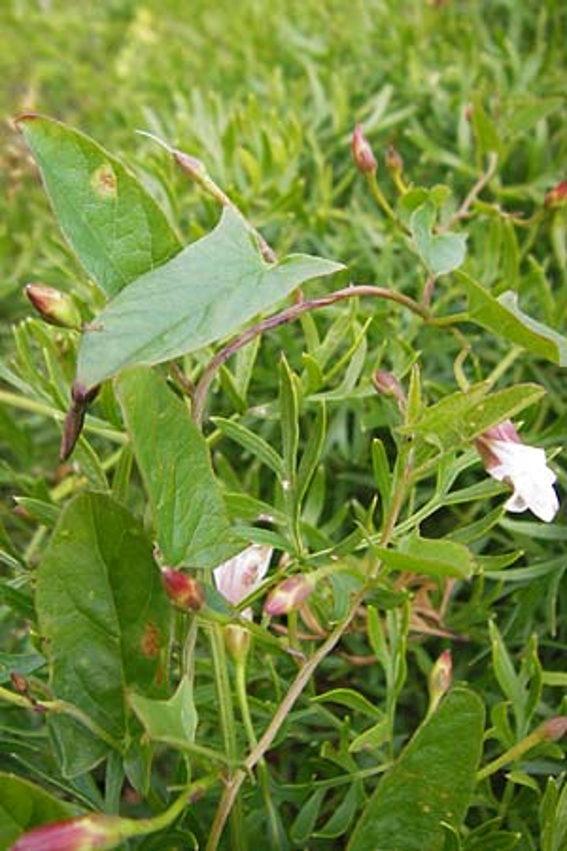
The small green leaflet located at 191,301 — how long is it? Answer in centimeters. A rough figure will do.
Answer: 4 cm
